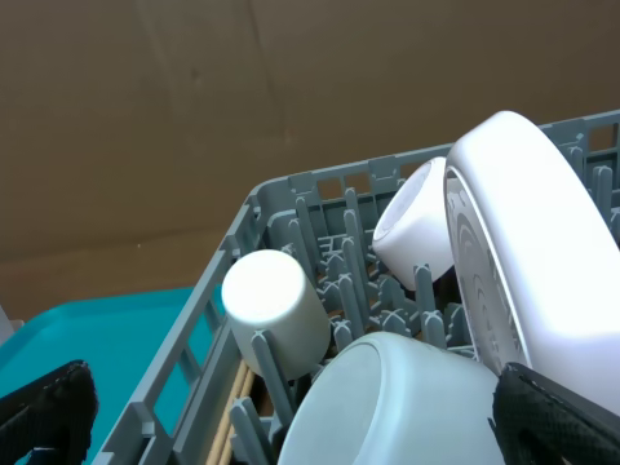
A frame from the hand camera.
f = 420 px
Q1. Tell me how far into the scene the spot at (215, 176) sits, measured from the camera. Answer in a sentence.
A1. I'd say 0.640 m.

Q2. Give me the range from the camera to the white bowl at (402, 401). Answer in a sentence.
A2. I'd say 0.159 m.

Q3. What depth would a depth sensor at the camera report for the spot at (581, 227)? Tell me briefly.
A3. Close to 0.127 m.

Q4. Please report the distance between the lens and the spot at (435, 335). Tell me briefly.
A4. Around 0.272 m.

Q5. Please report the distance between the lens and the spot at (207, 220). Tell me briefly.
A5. Close to 0.680 m.

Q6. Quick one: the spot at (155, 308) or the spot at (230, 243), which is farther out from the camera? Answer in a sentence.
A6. The spot at (155, 308) is deeper.

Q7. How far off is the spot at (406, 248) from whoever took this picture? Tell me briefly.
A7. Around 0.320 m.

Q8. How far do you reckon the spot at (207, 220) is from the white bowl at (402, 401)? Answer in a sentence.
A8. They're about 0.566 m apart.

